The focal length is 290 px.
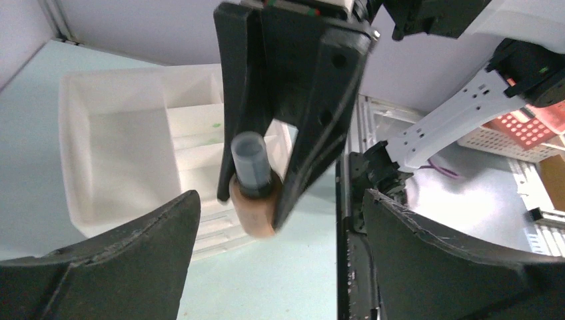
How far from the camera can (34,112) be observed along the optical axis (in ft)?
1.835

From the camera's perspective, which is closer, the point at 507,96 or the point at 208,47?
the point at 507,96

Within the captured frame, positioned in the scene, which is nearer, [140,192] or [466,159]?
[140,192]

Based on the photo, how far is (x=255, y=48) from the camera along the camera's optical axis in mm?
163

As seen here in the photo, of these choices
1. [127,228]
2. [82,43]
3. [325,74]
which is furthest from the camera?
[82,43]

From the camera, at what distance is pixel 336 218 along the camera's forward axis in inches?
23.31

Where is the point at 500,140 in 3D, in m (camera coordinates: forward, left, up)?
(0.763, -0.584, 0.056)

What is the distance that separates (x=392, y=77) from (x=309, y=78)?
67.0 centimetres

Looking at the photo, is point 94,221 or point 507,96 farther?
point 507,96

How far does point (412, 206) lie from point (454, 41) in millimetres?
396

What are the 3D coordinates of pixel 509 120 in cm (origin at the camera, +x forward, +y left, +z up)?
(69.4, -55.2, 10.0)

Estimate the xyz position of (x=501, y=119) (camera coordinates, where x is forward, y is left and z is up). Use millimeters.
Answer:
(705, -541, 103)

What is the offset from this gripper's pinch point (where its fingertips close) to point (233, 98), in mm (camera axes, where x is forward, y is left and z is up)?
(24, 29, 56)

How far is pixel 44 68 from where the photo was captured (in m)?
0.619

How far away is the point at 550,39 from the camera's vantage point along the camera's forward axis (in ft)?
0.966

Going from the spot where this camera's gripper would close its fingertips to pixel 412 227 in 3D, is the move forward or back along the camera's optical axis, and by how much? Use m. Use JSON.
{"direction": "back", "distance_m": 0.058}

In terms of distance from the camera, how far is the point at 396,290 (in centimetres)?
10.0

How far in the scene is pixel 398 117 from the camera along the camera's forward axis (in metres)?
0.804

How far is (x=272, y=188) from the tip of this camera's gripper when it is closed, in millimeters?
33

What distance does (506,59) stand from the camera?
0.381 meters

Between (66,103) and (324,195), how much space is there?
0.468 m

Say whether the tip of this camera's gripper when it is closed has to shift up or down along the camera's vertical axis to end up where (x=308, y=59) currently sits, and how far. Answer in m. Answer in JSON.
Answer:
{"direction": "up", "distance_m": 0.076}

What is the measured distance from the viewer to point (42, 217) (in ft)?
1.523

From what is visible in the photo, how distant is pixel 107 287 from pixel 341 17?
0.148 meters

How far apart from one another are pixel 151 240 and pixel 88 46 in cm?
87.8

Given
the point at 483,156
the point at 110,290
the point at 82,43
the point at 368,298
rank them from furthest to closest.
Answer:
the point at 483,156 > the point at 82,43 > the point at 368,298 > the point at 110,290

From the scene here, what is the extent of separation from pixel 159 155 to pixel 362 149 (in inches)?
19.70
